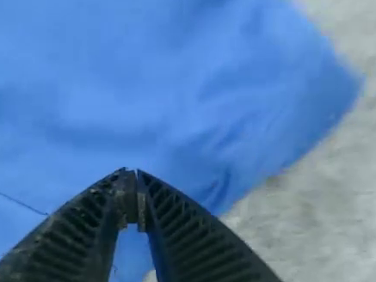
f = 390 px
The blue shirt seen at (109, 55) is less than 30 cm from camera, true?
a: Yes
b: No

a

What's the as-the-crow-flies distance from pixel (15, 38) to the blue shirt seen at (109, 55)?
a: 7 cm
b: 14 cm
c: 4 cm

c

Find the depth of pixel (15, 38).
a: 54 cm
b: 14 cm
c: 7 cm
d: 28 cm

b

Distance of pixel (179, 107) from the lens?
a: 9 cm
b: 16 cm

b

Which one is less deep in the scene, pixel (152, 138) or pixel (127, 192)?
a: pixel (152, 138)
b: pixel (127, 192)

b

hey which is further back, pixel (272, 63) or pixel (45, 6)
a: pixel (272, 63)
b: pixel (45, 6)

a

Camera-to-pixel (146, 184) range?
a: 3 cm
b: 5 cm
c: 8 cm
d: 12 cm

d

